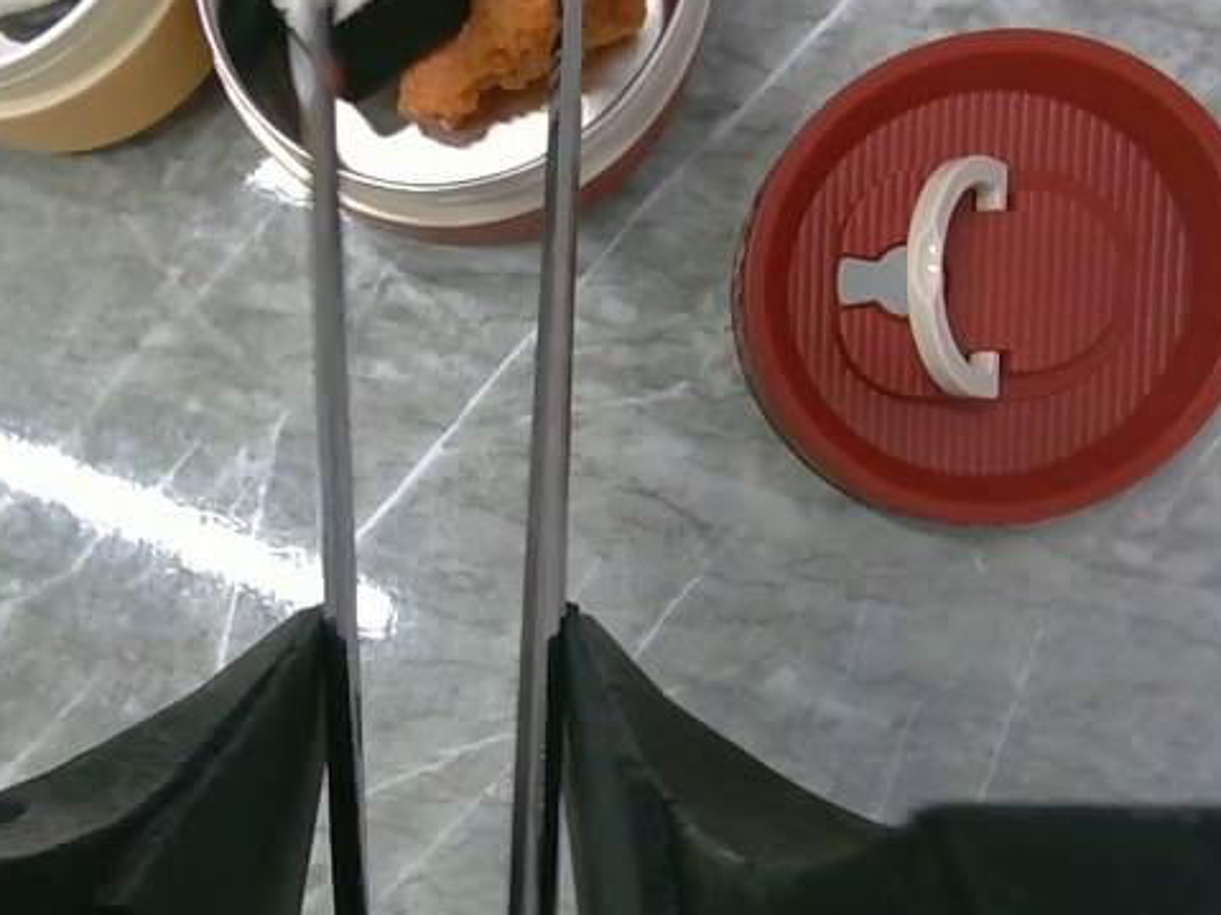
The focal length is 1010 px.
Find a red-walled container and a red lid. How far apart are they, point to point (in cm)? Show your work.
Red-walled container: pixel (434, 192), depth ≈ 21.8 cm
Red lid: pixel (1071, 340), depth ≈ 23.3 cm
Offset across the image ≈ 15.1 cm
Depth offset = 23.3 - 21.8 = 1.5 cm
Distance = √(offset across the image² + depth offset²) = √(15.1² + 1.5²) = 15.2 cm
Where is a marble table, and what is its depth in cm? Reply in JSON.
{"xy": [26, 416], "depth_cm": 29.0}
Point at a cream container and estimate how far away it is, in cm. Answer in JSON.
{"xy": [52, 90], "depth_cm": 23.6}
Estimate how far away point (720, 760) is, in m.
0.09
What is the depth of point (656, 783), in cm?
8.3
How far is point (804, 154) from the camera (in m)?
0.24
